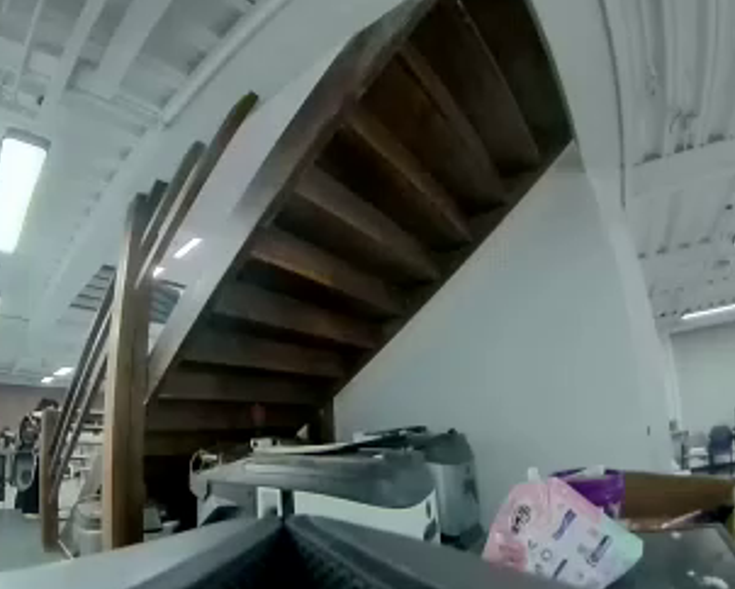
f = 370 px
**Question:** Depth order question: does point (436, 261) come after point (210, 149) going away from the camera? True or false?
**Answer:** true

**Question:** What's the z-distance of point (495, 149) from the camera? Use feet. Leave out the unit.
**Answer:** 5.9

**Question:** Give me the range from the camera to point (456, 183). Use feet. Leave out the unit.
**Answer:** 5.9

